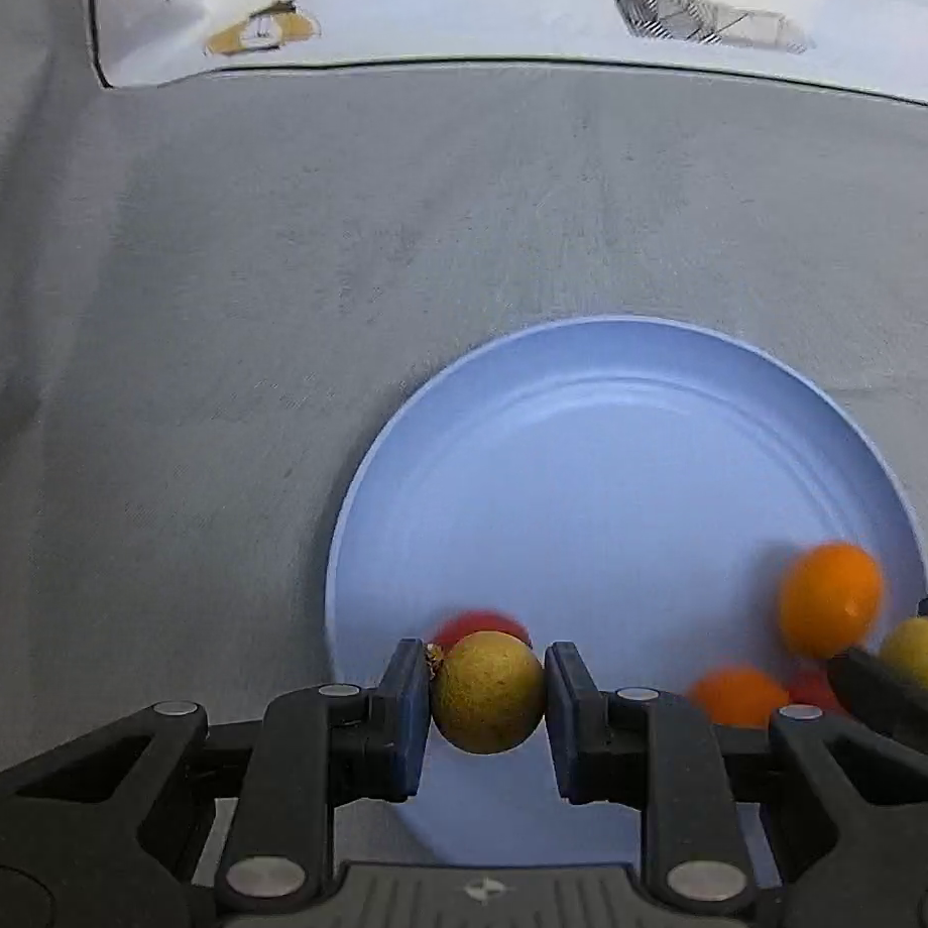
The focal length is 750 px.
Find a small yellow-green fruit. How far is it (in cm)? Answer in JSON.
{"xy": [487, 690], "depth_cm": 13.1}
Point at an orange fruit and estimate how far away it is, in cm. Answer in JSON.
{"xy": [830, 597], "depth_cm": 21.0}
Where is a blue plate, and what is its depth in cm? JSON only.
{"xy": [613, 449], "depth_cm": 24.9}
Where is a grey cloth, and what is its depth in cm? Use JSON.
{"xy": [109, 409], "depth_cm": 25.6}
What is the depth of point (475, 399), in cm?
24.3
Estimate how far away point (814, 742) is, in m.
0.08
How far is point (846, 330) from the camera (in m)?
0.29
